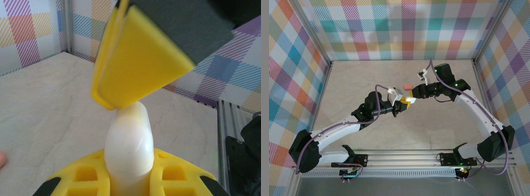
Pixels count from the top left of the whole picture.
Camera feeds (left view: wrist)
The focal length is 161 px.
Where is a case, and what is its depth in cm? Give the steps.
Position in the image: (129, 143)
Opposite edges: (105, 148), (153, 148)
Apparent size = 153 - 105 = 48 px
Actual size ~ 2.0 cm
Distance = focal length * actual size / apparent size = 161 * 2.0 / 48 = 6.7 cm
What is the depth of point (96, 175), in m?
0.07
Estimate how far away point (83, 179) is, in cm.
6.9
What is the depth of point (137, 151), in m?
0.06
